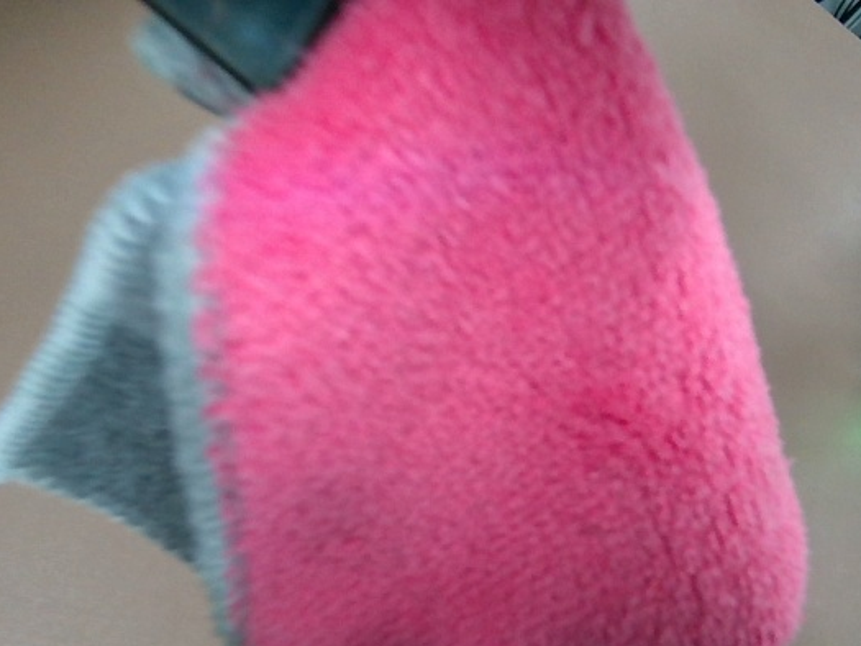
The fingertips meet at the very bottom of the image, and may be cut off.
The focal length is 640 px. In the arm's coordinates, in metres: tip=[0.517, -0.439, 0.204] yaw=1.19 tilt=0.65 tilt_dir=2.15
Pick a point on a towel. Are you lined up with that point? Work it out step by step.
Towel: pixel (405, 356)
Spot straight below the gripper: (430, 640)
Offset right in the image ≈ -0.038 m
Offset up in the image ≈ 0.026 m
Image right, in the arm's axes = (cos(yaw), sin(yaw)) = (cos(1.19), sin(1.19)) = (0.372, 0.928)
Image up, in the arm's axes = (-sin(yaw), cos(yaw)) = (-0.928, 0.372)
Move = offset right × image right + offset up × image up = -0.038 × (0.372, 0.928) + 0.026 × (-0.928, 0.372) = (-0.038, -0.026) m
Goal = tip + move = (0.517, -0.439) + (-0.038, -0.026) = (0.479, -0.465) m
Distance to move = √((-0.038)² + (-0.026)²) = 0.046 m
Lined up (within 0.02 m)? 0.046 ≥ 0.02, so no
